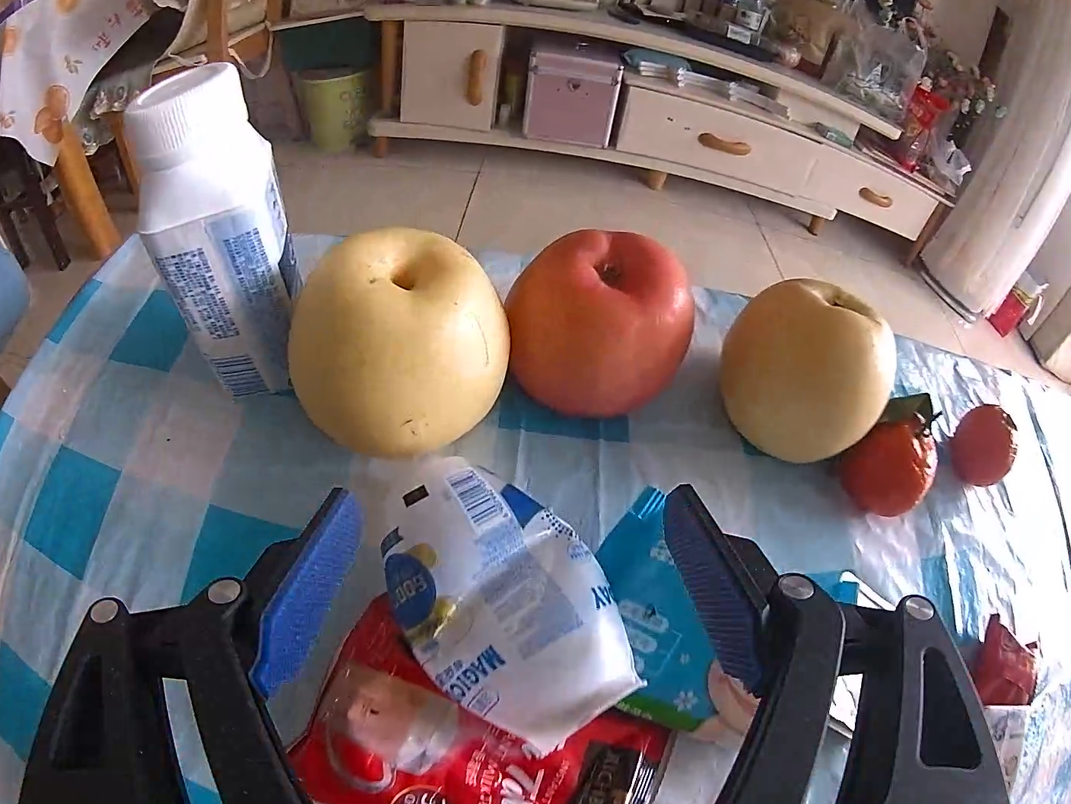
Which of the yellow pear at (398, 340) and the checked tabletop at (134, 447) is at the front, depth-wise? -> yellow pear
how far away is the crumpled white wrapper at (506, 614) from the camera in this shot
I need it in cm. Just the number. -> 11.4
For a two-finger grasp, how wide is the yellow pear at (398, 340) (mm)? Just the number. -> 75
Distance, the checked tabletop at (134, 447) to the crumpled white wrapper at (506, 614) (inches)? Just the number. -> 7.2
